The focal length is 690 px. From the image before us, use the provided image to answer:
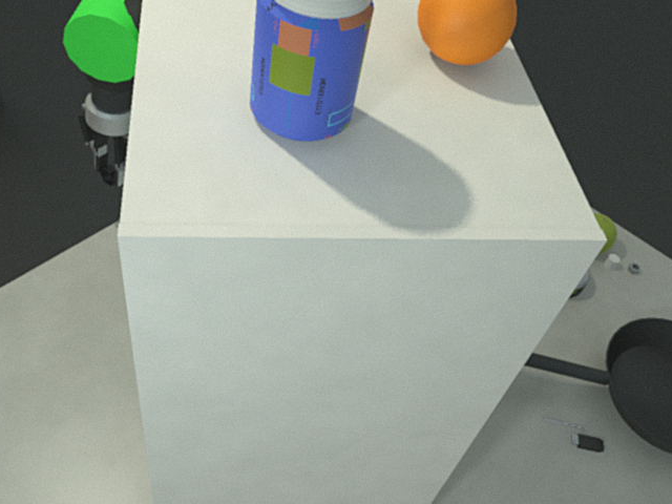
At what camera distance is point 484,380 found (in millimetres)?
583

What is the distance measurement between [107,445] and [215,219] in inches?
22.88

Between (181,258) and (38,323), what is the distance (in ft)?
2.162

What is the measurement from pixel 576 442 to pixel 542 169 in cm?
61.9

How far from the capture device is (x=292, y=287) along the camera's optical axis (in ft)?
1.473

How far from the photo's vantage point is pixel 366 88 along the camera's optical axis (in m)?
0.519

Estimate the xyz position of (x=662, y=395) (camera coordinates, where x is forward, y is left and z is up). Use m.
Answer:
(1.051, -0.503, -0.221)

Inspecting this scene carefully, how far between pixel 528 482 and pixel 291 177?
67.1 cm

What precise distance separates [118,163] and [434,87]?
0.582 meters

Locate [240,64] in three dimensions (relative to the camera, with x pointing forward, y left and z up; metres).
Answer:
(0.514, 0.070, 0.138)

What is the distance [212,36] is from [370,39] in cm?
12.5

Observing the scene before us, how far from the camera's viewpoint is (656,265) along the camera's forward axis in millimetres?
1240

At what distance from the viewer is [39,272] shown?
3.402 feet

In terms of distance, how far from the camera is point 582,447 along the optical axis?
0.972 meters

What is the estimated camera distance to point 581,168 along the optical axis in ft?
9.019

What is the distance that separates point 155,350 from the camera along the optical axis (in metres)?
0.486

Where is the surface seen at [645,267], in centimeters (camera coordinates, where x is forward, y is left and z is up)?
(123.3, -55.9, -2.7)

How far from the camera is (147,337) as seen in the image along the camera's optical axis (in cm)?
47.3
